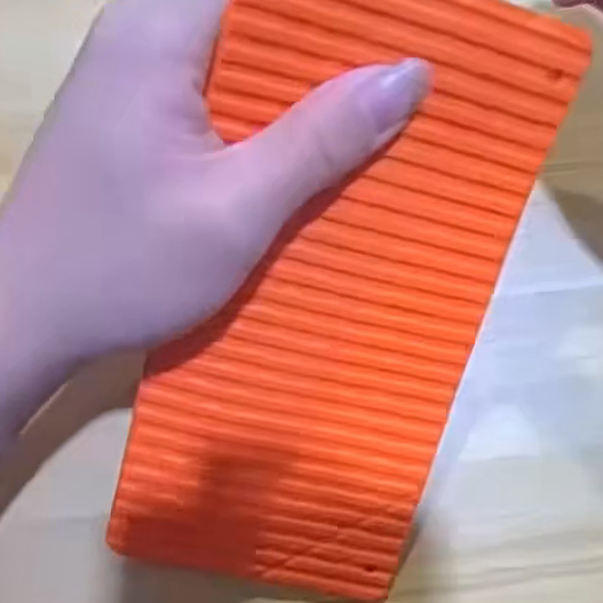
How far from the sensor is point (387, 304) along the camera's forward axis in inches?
9.01

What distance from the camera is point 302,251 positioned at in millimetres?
218

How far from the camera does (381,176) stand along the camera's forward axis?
0.213m

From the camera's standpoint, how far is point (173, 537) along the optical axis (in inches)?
9.85

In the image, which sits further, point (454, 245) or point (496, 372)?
point (496, 372)

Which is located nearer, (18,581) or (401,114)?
(401,114)

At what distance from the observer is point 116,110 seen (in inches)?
7.31

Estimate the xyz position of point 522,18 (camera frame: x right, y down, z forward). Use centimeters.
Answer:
(5.9, -7.4, 19.7)

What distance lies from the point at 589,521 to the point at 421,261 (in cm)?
12.3

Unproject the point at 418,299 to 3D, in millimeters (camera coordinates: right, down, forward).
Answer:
(36, -1, 230)

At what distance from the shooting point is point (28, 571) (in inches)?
10.28

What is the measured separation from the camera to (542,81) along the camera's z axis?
0.676 feet

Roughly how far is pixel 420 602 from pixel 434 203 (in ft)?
0.471

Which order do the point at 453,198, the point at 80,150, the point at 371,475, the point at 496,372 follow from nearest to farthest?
the point at 80,150, the point at 453,198, the point at 371,475, the point at 496,372

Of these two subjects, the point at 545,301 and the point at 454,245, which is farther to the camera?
the point at 545,301

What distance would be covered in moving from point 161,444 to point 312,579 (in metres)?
0.072

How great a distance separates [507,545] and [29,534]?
0.169 m

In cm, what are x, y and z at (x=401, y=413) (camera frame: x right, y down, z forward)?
(3.3, 3.7, 24.1)

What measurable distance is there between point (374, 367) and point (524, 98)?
9.1 centimetres

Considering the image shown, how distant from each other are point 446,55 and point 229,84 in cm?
5.8

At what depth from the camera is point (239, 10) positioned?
0.185m

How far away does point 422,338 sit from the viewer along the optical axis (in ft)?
0.767

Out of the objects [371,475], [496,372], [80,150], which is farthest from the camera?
[496,372]
